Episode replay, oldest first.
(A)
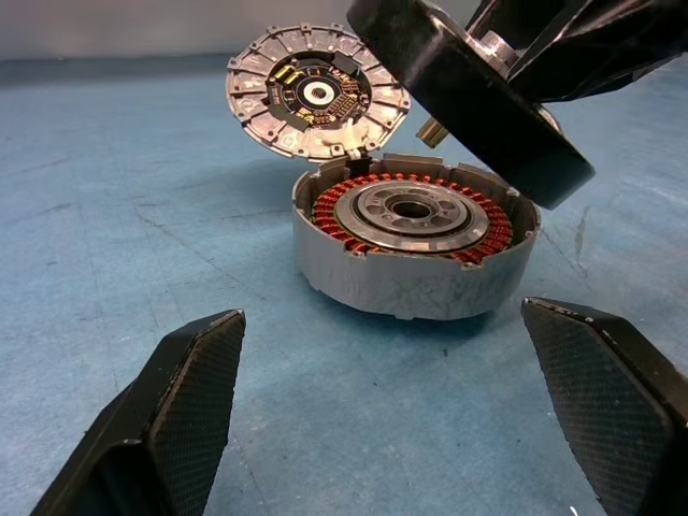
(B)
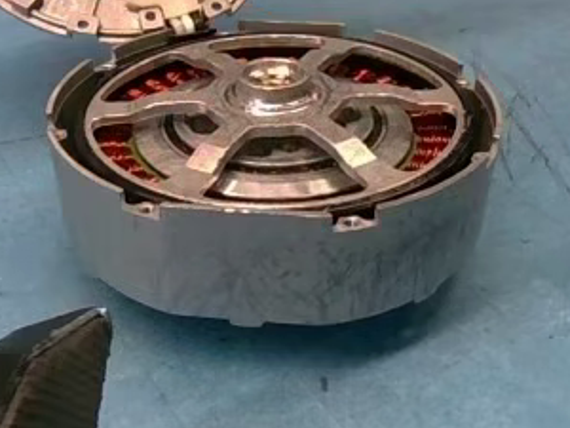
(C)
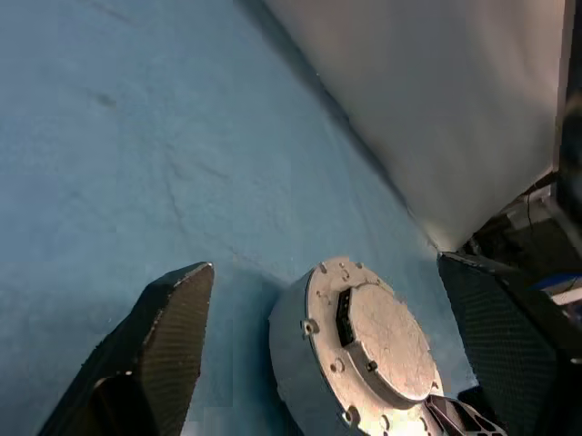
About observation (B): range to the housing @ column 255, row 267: 0.13 m
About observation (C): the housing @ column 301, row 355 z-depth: 0.15 m
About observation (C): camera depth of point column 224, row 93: 0.28 m
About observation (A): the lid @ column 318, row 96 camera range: 0.21 m
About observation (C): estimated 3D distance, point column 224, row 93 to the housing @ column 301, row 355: 0.21 m
